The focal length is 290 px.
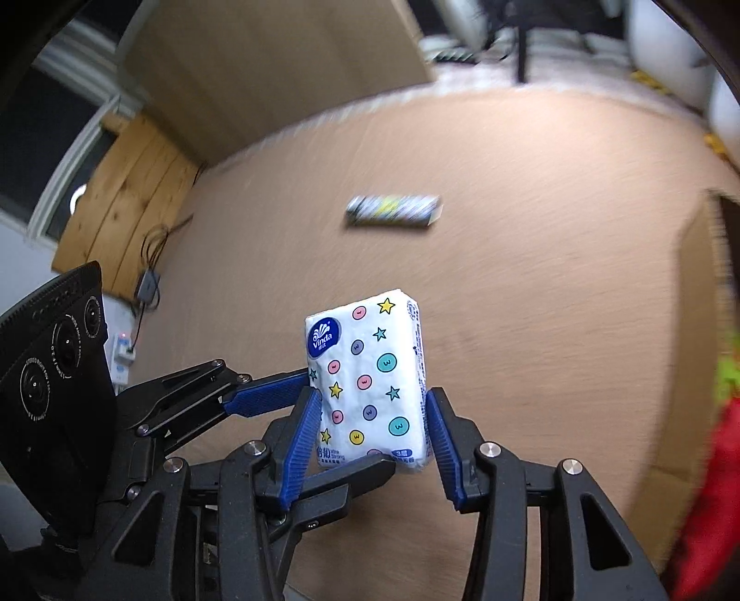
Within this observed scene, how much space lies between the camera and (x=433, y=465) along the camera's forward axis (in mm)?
157

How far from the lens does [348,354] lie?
0.376 feet

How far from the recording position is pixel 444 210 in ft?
0.667

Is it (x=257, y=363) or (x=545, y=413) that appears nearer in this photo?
(x=545, y=413)

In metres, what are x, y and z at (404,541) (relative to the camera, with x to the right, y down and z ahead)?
(0.022, 0.144, 0.147)

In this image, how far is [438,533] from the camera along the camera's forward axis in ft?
0.458

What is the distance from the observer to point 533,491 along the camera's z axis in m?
0.063

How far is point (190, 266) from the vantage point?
38.6 centimetres

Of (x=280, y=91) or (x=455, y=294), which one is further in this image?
(x=280, y=91)

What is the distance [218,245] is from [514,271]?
37.0 centimetres

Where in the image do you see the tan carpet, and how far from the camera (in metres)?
[531, 301], 0.157 metres

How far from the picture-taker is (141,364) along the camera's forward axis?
0.417m

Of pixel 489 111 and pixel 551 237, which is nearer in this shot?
pixel 551 237

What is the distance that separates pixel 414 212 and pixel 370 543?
245 millimetres

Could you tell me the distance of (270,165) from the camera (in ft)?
1.175

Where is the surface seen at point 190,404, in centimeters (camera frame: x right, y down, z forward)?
(-8.0, 3.7, 10.4)

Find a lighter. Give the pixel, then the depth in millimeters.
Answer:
(393, 211), 214 millimeters

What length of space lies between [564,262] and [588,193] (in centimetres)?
6.7

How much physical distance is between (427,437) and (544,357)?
3.64 inches
